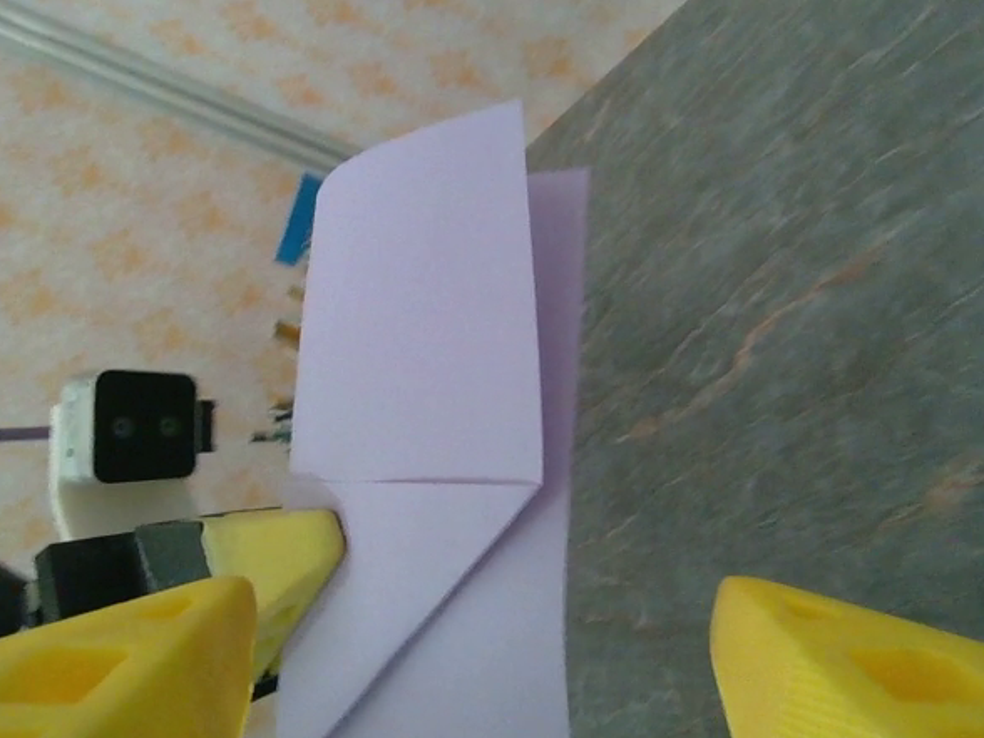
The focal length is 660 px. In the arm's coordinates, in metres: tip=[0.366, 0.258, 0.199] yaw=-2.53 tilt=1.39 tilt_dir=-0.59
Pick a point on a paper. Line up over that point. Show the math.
Paper: pixel (427, 335)
Going straight down, the gripper lands: right of the picture
Error right in the picture ≈ -0.047 m
Error up in the picture ≈ 0.094 m
Picture right, in the arm's axes = (cos(yaw), sin(yaw)) = (cos(-2.53), sin(-2.53)) = (-0.819, -0.574)
Picture up, in the arm's axes = (-sin(yaw), cos(yaw)) = (0.574, -0.819)
Move = error right × picture right + error up × picture up = -0.047 × (-0.819, -0.574) + 0.094 × (0.574, -0.819) = (0.092, -0.050) m
Goal = tip + move = (0.366, 0.258) + (0.092, -0.050) = (0.458, 0.208) m
Distance to move = √(0.092² + (-0.050)²) = 0.105 m
Lined up to begin with (within 0.02 m)? 0.105 ≥ 0.02, so no
